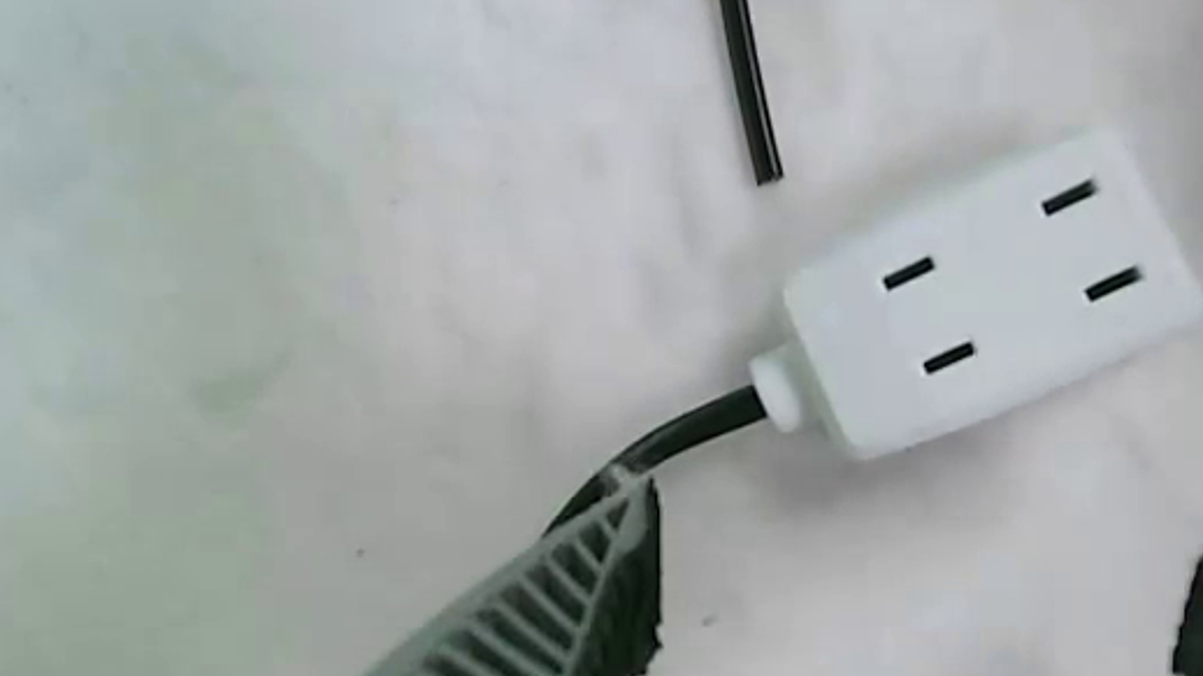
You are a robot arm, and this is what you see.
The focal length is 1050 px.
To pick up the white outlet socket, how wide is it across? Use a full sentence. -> The width of the white outlet socket is 29 mm.
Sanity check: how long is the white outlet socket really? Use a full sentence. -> The actual length of the white outlet socket is close to 55 mm.
